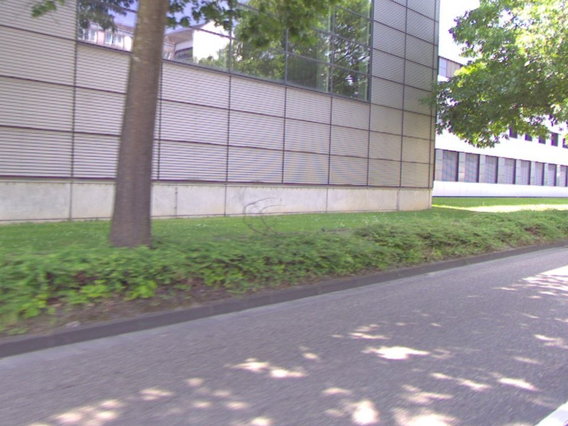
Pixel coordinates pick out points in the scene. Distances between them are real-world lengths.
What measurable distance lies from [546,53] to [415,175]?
9.18 metres

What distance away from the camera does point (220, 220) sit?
14813 millimetres

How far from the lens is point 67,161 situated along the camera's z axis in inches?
514

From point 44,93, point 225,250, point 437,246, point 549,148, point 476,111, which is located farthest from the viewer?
point 549,148

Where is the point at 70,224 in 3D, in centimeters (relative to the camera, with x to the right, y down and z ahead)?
(-482, 26, 1209)

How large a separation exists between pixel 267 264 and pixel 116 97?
8211 millimetres

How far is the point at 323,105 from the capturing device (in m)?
21.1

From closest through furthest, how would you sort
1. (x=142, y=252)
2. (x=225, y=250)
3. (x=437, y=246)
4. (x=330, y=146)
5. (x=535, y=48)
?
1. (x=142, y=252)
2. (x=225, y=250)
3. (x=437, y=246)
4. (x=535, y=48)
5. (x=330, y=146)

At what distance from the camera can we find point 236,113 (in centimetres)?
1757

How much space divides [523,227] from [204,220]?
7721 mm

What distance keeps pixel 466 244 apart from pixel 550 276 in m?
1.89

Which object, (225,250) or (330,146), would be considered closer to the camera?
(225,250)

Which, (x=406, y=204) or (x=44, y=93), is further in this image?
(x=406, y=204)

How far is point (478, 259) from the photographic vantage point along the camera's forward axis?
1203cm

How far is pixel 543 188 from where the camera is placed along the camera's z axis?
5950cm

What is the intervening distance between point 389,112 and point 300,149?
6353mm

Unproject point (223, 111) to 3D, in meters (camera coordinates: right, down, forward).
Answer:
(-1.86, -3.02, 17.13)

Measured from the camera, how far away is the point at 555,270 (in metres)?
11.0

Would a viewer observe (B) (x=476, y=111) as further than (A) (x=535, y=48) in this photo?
Yes

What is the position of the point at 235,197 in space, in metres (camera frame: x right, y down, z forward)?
(-1.58, -0.47, 17.85)

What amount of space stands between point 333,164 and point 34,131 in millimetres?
12210

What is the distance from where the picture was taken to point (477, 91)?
24.2 m

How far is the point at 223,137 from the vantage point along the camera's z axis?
17210 millimetres
